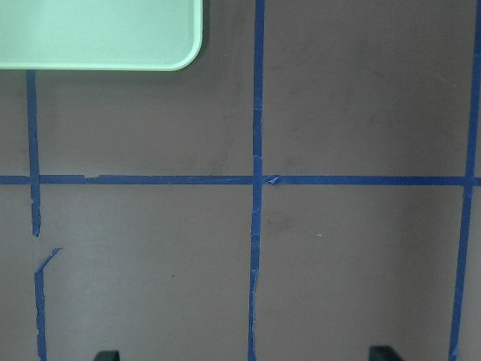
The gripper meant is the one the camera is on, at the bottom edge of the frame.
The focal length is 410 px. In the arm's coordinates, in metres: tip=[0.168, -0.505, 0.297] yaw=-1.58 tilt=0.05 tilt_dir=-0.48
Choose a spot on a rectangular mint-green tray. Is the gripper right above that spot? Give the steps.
Rectangular mint-green tray: pixel (128, 34)
Spot straight below the gripper: (219, 247)
Offset right in the image ≈ -0.088 m
Offset up in the image ≈ 0.225 m
Image right, in the arm's axes = (cos(yaw), sin(yaw)) = (cos(-1.58), sin(-1.58)) = (-0.009, -1.000)
Image up, in the arm's axes = (-sin(yaw), cos(yaw)) = (1.000, -0.009)
Move = offset right * image right + offset up * image up = -0.088 * (-0.009, -1.000) + 0.225 * (1.000, -0.009) = (0.226, 0.086) m
Target = tip + move = (0.168, -0.505) + (0.226, 0.086) = (0.394, -0.419) m
Length of the move = sqrt(0.226^2 + 0.086^2) = 0.242 m
Lined up (within 0.02 m)? 0.242 >= 0.02, so no
